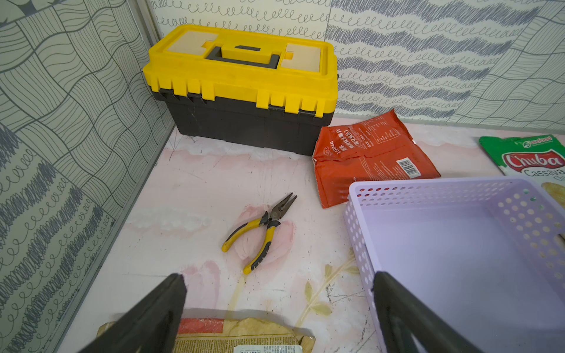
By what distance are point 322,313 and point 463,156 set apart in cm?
50.2

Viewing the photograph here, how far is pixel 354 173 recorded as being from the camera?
403 millimetres

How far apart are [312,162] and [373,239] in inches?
7.55

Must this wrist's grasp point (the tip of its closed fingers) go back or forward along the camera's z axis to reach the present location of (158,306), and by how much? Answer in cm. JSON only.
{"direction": "back", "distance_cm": 1.9}

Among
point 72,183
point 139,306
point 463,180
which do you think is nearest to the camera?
point 139,306

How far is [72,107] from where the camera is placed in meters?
0.301

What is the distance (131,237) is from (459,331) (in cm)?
52.0

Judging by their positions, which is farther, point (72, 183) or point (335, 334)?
point (72, 183)

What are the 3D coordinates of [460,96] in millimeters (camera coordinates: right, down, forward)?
(494, -191, 536)

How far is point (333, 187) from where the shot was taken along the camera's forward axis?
0.397 metres

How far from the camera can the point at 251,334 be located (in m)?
0.257

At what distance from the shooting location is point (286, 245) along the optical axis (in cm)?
34.2

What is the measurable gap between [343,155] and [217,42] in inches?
13.28

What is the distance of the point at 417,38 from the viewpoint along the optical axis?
44.0 cm

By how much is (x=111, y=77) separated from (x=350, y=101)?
21.74 inches

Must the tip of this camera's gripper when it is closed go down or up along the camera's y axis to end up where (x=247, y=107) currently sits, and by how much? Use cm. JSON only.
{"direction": "up", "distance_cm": 16.2}

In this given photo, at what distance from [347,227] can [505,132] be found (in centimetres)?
58.8

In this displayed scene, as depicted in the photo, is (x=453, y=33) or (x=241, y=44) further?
(x=453, y=33)

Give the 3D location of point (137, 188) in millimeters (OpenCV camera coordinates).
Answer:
(-324, 36, 453)

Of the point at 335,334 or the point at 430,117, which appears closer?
the point at 335,334

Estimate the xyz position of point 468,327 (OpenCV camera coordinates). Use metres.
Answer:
(0.271, 0.208, 0.282)

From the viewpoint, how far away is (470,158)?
48.9cm

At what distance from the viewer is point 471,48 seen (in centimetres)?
44.9

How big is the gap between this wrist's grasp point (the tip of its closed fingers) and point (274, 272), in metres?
0.243

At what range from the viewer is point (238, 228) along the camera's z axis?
0.345 m

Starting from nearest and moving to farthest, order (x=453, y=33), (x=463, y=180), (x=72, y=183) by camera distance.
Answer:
(x=72, y=183) → (x=463, y=180) → (x=453, y=33)

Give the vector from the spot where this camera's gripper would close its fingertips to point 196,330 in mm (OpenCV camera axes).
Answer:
(-106, 140, 158)
